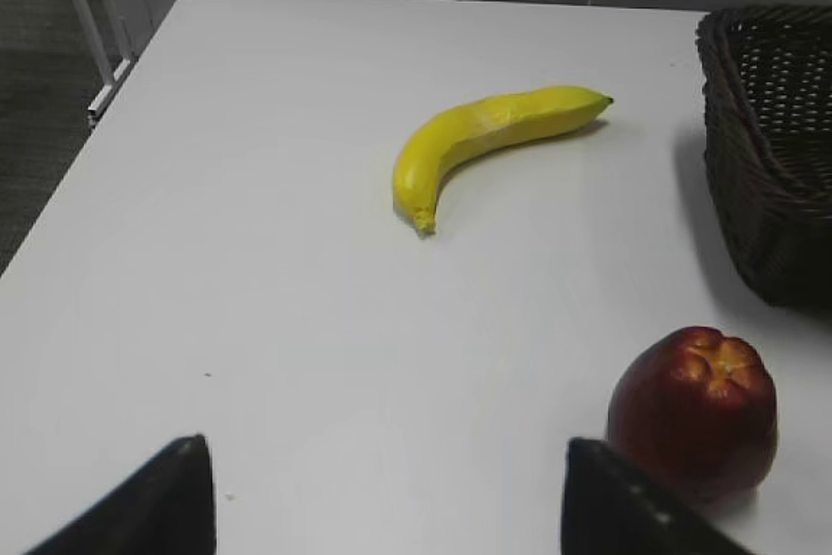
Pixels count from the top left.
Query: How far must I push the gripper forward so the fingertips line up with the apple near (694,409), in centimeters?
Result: About 17.1 centimeters along the axis.
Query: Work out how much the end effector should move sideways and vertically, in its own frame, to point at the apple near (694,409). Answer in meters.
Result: To center the apple near (694,409) on the tool axis, the gripper moves 0.134 meters to the right and 0.079 meters down.
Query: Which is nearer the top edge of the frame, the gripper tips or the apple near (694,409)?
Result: The apple near (694,409) is nearer the top of the frame than the gripper tips.
